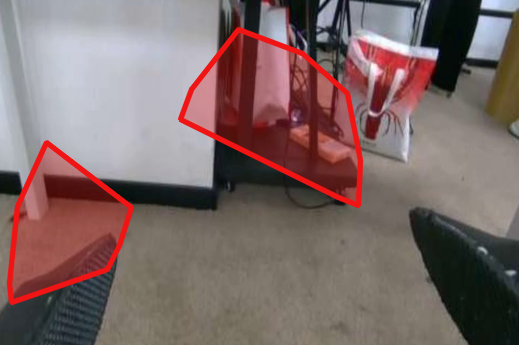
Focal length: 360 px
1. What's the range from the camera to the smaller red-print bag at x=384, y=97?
123.8 cm
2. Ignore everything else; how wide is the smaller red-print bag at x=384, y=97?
27.1 cm
